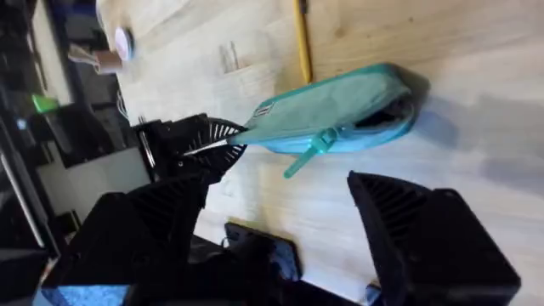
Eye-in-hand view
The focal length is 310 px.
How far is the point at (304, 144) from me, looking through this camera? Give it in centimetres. 30.7 centimetres
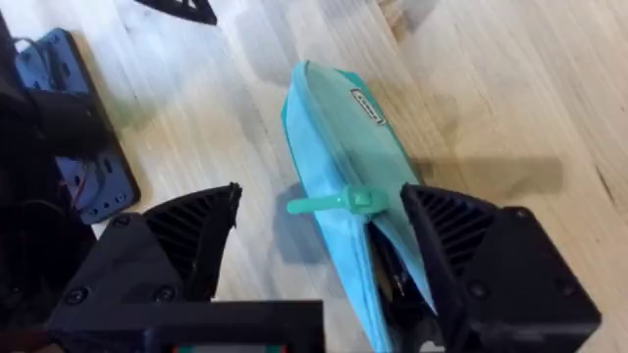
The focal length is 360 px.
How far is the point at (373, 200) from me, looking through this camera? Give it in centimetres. 21.6 centimetres
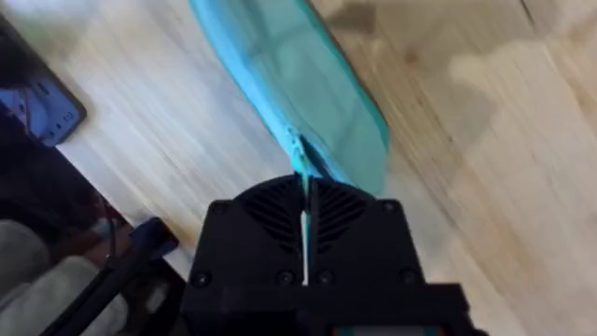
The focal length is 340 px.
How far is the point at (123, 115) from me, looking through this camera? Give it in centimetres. 36.0 centimetres
